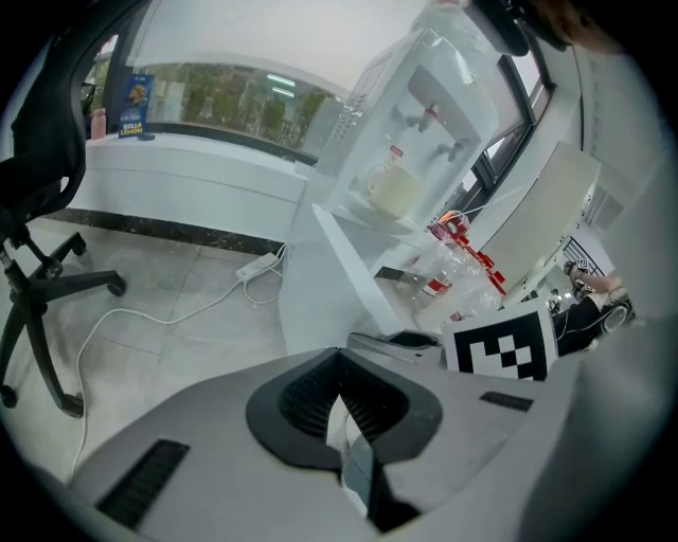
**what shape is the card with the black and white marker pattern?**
It's roughly square.

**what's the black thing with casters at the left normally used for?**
sitting on, e.g. at a desk

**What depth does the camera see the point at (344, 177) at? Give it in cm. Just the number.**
28.1

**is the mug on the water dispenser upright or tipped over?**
The mug is upright, though it looks tilted because of the camera angle.

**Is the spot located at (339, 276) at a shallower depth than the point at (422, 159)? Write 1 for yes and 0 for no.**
1

